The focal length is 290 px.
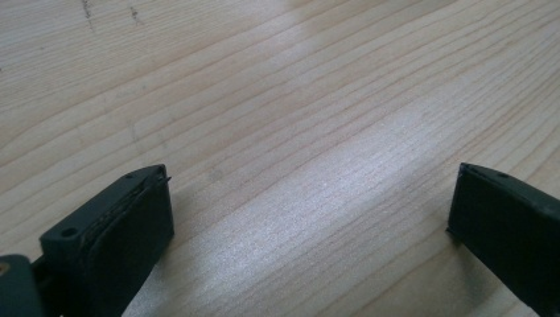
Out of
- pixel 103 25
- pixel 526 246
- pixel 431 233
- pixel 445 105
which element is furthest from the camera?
pixel 103 25

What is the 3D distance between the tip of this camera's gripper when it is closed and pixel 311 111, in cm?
2.7

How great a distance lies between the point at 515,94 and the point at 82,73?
0.190 metres

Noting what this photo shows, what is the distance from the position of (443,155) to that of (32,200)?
0.499ft

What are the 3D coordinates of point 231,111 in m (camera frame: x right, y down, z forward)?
(-0.020, -0.019, 0.118)

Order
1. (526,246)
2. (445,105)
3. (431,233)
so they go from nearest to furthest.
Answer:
(526,246) < (431,233) < (445,105)

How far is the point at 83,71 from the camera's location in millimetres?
129

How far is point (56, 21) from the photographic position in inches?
5.66

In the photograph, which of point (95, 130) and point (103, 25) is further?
point (103, 25)

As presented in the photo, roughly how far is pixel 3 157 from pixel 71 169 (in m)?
0.029

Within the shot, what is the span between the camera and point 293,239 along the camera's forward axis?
9.5 centimetres

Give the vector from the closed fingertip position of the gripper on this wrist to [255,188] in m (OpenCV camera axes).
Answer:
(-0.018, 0.003, -0.010)

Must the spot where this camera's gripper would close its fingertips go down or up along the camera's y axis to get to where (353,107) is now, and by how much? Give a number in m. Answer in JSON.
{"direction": "up", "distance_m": 0.029}

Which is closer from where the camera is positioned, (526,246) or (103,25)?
(526,246)

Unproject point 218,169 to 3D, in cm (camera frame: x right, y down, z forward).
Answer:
(-2.3, 0.4, 10.7)

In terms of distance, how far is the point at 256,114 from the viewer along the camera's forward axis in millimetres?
118

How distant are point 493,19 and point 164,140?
0.167 metres

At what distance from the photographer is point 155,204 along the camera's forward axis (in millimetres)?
76

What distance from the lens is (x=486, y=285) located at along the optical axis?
0.088m

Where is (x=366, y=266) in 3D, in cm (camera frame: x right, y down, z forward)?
(2.7, 3.4, 9.1)

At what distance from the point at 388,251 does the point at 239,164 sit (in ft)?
0.196

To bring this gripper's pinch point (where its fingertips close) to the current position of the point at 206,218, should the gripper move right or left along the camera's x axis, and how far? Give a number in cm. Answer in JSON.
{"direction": "left", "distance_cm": 3.5}

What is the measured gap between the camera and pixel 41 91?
12.4 centimetres

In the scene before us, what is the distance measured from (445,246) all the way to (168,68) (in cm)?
13.1

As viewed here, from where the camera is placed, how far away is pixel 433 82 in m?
0.124

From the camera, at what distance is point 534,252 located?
0.062 metres

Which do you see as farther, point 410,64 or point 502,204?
point 410,64
